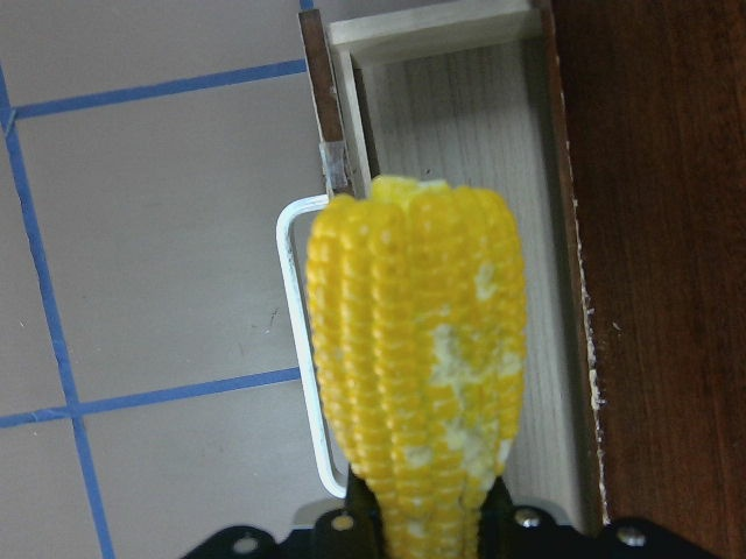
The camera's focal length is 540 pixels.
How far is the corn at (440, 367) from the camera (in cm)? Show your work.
Physical span ≈ 4.8 cm
Opposite edges: (316, 367), (525, 367)
Span in the image = 525 - 316 = 209 px
Distance = focal length × physical span / span in the image = 540 × 4.8 / 209 = 12.4 cm
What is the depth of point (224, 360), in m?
0.44
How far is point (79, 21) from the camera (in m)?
0.41
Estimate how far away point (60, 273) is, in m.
0.43
